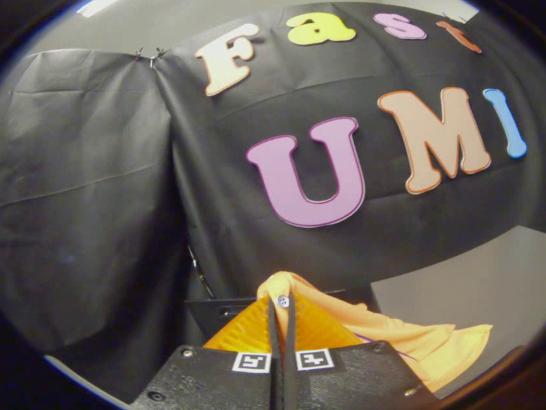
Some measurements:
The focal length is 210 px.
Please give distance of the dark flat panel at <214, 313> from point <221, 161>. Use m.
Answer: 0.47
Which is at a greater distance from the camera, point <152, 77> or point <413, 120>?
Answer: point <152, 77>
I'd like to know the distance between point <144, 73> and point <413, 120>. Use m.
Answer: 0.93
